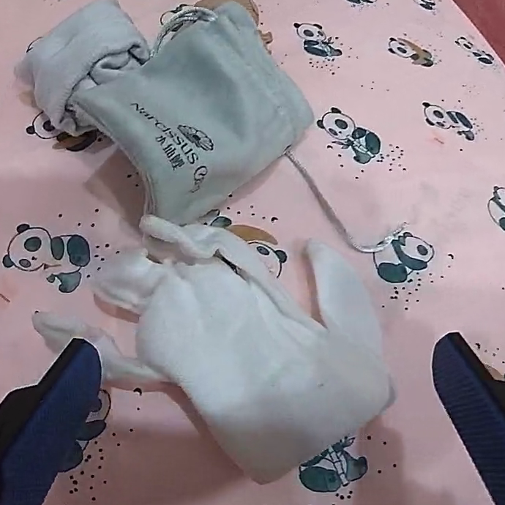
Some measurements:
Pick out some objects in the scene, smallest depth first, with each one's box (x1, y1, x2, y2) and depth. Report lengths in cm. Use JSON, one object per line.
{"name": "white glove", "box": [34, 217, 394, 484], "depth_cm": 12.1}
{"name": "grey folded sock", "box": [73, 2, 313, 225], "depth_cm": 16.9}

